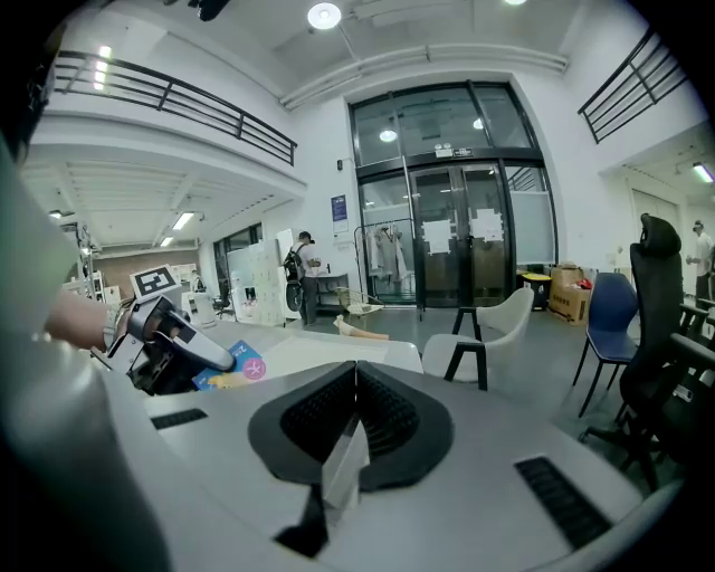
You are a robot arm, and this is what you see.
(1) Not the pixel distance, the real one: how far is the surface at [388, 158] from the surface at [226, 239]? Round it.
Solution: 18 feet.
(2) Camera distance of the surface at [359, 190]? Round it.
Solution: 10 feet.
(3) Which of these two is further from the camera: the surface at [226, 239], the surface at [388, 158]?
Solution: The surface at [226, 239].
